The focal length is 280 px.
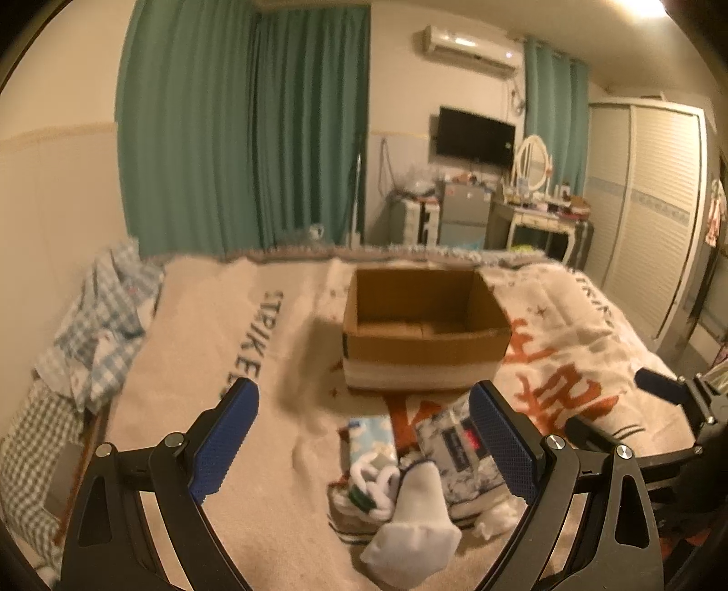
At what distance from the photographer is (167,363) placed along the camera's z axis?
29.9 cm

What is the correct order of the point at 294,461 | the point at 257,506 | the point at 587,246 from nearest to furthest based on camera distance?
the point at 257,506 → the point at 294,461 → the point at 587,246

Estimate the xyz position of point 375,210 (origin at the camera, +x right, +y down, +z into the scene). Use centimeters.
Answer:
(12.0, -77.8, 220.6)

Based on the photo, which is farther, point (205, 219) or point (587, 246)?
point (587, 246)

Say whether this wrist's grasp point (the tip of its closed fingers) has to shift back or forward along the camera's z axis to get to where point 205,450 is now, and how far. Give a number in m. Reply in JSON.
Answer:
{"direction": "back", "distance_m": 0.065}

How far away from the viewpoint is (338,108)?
1817mm

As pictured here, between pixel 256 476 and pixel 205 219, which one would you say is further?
pixel 205 219

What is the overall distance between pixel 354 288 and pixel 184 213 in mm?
1111

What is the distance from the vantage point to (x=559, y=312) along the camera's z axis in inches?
18.09

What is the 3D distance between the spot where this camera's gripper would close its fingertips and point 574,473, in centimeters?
10.1

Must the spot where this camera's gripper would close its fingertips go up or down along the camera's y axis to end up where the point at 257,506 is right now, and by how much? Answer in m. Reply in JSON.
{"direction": "down", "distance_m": 0.147}

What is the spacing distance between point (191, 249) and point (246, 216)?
835 millimetres

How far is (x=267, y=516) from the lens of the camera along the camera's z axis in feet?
0.609

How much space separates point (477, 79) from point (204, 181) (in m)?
2.238

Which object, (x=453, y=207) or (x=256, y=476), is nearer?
(x=256, y=476)

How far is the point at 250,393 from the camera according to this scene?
101 millimetres

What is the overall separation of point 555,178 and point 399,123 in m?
1.527

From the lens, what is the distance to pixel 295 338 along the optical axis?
1.556ft

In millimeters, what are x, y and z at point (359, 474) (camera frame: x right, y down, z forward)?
(-1, 161, 234)

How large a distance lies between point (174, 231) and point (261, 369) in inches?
39.18

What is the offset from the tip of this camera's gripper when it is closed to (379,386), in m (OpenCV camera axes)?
(0.025, 0.070, 0.226)

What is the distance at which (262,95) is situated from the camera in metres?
1.618

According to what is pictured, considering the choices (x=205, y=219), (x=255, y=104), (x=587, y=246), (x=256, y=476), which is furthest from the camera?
(x=587, y=246)

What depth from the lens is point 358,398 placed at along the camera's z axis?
37.4cm

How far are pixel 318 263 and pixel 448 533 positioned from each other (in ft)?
2.041

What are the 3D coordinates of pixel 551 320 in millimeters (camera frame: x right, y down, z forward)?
(375, 29, 461)

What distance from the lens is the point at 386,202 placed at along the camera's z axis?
2.167 metres
